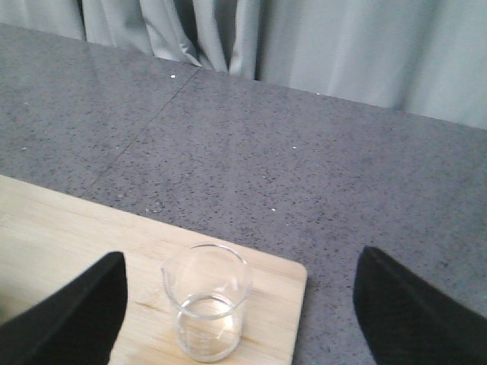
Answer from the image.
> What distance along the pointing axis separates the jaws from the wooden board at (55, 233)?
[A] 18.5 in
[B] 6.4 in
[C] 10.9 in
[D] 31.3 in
[B] 6.4 in
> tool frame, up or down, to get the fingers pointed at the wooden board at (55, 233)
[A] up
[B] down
[B] down
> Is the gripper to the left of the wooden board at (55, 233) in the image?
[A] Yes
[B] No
[B] No
